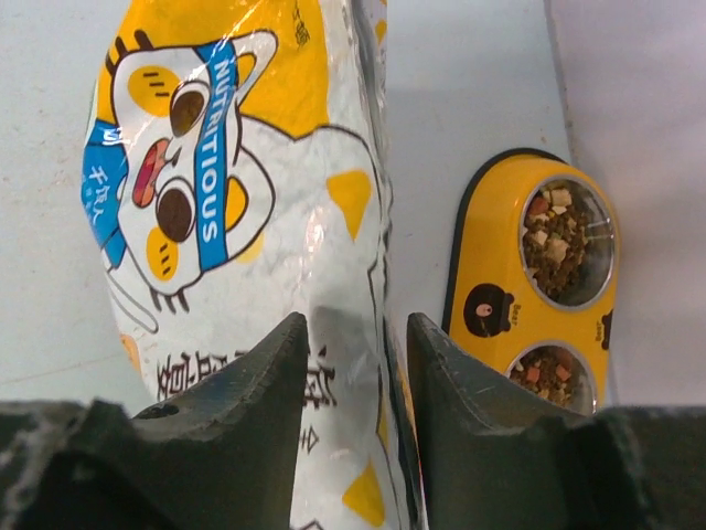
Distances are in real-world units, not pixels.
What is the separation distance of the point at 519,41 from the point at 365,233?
0.478 meters

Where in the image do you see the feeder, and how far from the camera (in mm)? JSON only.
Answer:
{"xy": [487, 276], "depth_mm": 451}

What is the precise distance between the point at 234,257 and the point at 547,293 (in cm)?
39.2

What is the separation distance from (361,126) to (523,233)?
366 mm

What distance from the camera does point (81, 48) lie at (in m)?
0.345

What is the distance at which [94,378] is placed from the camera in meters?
0.339

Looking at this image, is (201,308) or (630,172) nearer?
(201,308)

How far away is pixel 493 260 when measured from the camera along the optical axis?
0.452 meters

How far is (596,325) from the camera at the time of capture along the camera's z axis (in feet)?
1.601

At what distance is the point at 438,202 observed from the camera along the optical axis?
46.9cm

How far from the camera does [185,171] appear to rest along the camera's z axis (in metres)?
0.192

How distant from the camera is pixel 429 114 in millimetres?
470

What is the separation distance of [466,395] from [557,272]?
44.7cm

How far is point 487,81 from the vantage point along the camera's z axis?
0.503 meters

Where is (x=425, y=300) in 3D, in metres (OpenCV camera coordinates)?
(0.070, 0.034, 0.457)

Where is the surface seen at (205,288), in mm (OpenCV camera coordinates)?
(-59, 9, 189)

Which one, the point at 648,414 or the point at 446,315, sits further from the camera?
the point at 446,315

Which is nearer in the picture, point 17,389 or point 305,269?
point 305,269
